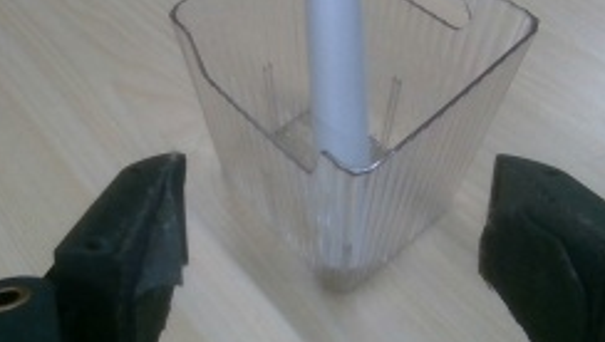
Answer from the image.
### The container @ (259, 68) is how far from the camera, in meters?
The depth is 0.263 meters.

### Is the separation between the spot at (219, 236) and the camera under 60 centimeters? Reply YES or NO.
YES

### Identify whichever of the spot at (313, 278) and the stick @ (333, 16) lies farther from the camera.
Farther: the spot at (313, 278)

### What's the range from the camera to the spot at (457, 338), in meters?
Its depth is about 0.241 meters.

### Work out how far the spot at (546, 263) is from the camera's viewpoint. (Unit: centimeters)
It's about 8.1 centimeters away.

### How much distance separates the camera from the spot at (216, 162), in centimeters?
About 29.7 centimeters.

